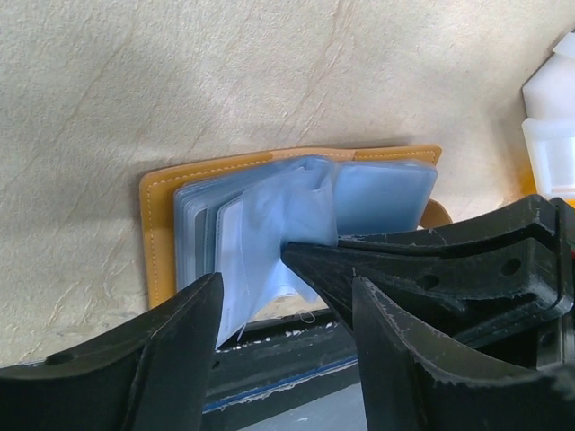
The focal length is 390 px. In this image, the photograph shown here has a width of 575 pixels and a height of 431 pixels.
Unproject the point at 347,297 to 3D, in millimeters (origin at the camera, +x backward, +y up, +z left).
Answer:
(-189, -41, -30)

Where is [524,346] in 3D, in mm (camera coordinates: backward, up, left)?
(-141, -50, -90)

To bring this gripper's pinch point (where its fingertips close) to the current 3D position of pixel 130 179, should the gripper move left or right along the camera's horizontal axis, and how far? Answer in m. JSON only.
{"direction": "left", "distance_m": 0.058}

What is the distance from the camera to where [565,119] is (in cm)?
21.9

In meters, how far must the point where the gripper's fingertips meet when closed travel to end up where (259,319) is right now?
0.11

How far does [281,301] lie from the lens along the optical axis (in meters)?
0.25

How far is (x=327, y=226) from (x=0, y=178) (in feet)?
0.43

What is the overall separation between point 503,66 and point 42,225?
0.823ft

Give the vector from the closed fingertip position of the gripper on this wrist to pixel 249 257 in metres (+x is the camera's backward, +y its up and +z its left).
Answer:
(-0.037, 0.006, 0.018)

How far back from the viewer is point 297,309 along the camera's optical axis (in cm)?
27.0

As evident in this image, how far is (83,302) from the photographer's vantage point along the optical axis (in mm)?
171

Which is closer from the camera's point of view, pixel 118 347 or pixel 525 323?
pixel 118 347

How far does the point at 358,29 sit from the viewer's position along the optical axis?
0.16 metres

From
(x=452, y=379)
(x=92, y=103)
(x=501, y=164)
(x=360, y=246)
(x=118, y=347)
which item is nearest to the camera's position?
(x=452, y=379)

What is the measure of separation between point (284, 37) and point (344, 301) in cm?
12.3

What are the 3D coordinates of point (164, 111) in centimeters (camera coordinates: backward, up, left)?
(-13.8, 3.7, 4.3)

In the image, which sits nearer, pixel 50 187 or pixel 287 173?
pixel 50 187

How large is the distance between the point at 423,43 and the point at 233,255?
13.4 centimetres

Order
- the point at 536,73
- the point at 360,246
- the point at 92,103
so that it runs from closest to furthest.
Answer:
the point at 92,103 < the point at 360,246 < the point at 536,73

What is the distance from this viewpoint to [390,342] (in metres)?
0.08

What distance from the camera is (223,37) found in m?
0.13

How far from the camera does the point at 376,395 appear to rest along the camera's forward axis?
0.10 metres

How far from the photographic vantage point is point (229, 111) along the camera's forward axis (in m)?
0.15

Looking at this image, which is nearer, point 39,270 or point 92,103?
point 92,103

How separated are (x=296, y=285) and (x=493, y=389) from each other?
0.19 metres

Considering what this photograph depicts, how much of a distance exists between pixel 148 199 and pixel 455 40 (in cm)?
16.6

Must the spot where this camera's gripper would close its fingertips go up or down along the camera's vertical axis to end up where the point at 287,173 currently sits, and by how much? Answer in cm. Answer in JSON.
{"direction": "up", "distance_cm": 4.4}
